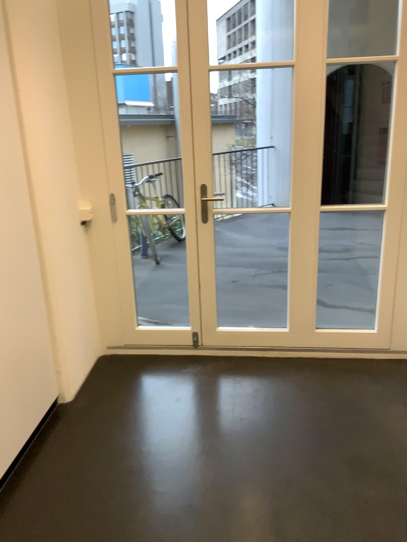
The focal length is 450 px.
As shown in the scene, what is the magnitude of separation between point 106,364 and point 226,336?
79 centimetres

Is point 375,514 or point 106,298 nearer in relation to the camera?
point 375,514

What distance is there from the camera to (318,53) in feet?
7.82

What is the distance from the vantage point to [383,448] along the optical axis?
6.70 ft

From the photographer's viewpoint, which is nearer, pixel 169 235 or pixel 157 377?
pixel 157 377

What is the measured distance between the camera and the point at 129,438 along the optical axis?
2.17 m

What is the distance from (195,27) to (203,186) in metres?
0.83

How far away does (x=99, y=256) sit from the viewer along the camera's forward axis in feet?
9.14

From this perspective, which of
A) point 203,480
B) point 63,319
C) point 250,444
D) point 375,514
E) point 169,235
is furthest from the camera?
point 169,235

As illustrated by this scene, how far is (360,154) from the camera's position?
4.09 metres

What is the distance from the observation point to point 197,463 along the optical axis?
199 centimetres

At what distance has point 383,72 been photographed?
369cm

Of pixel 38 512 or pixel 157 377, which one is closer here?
pixel 38 512

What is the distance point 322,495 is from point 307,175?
63.9 inches

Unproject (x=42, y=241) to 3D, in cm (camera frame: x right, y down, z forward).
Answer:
(-78, -12, 222)

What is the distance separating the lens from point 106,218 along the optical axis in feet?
9.00

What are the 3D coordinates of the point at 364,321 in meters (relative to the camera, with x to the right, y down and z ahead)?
(1.20, 0.42, 3.36)

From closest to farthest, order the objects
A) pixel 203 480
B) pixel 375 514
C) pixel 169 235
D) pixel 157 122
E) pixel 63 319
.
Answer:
pixel 375 514
pixel 203 480
pixel 63 319
pixel 157 122
pixel 169 235

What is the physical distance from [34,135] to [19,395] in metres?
1.18

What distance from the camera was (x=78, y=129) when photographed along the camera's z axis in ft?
8.52

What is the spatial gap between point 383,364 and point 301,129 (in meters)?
1.49

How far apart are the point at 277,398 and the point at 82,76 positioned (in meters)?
2.07

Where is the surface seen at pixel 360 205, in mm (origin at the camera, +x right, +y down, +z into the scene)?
(951, -360, 2732)
